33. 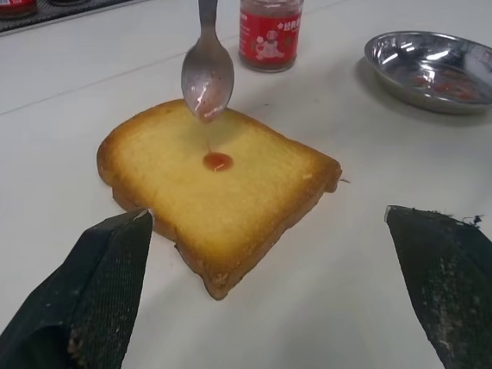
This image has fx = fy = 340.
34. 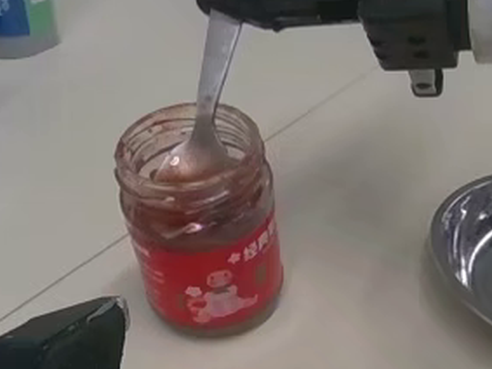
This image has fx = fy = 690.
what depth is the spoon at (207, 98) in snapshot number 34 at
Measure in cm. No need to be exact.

26 centimetres

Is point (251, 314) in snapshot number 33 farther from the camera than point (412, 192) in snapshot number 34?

Nope

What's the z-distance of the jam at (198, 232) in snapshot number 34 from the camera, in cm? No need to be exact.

25 centimetres

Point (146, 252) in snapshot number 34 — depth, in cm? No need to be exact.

27 centimetres

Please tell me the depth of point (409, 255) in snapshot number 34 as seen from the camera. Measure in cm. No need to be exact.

32 centimetres

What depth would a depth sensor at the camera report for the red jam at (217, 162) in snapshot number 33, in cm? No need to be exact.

21 centimetres

